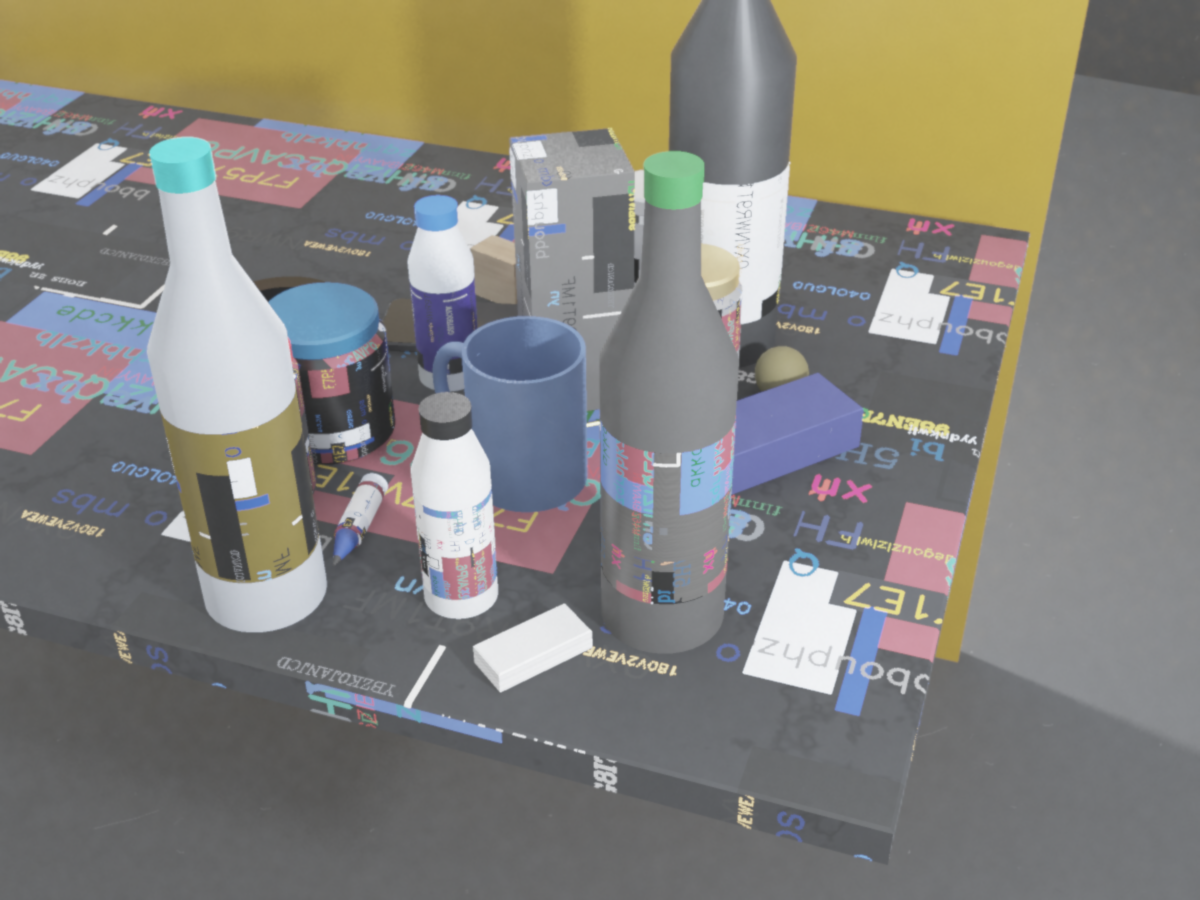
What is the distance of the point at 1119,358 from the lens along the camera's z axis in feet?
7.26

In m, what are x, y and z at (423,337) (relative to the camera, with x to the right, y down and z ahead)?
(-0.130, -0.083, 1.072)

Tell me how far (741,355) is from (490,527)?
1.042 feet

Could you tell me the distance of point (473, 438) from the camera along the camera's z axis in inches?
33.10

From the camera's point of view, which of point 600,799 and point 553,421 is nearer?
point 553,421

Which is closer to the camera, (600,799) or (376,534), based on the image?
(376,534)

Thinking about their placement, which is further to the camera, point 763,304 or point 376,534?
point 763,304

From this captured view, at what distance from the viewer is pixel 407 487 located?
1.00 metres

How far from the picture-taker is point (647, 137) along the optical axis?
4.726 feet

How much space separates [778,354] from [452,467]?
0.32 metres

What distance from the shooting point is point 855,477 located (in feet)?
3.30

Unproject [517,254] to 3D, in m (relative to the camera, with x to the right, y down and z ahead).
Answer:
(-0.060, -0.141, 1.049)

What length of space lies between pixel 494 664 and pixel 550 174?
330 mm

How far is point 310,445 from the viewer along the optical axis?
100.6cm

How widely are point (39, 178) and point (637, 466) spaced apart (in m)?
0.86

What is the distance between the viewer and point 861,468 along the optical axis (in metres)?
1.01

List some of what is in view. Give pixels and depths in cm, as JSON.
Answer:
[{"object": "ball", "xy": [780, 368], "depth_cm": 105.6}, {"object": "bottle", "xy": [230, 413], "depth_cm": 79.2}]

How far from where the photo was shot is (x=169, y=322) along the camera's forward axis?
30.51 inches
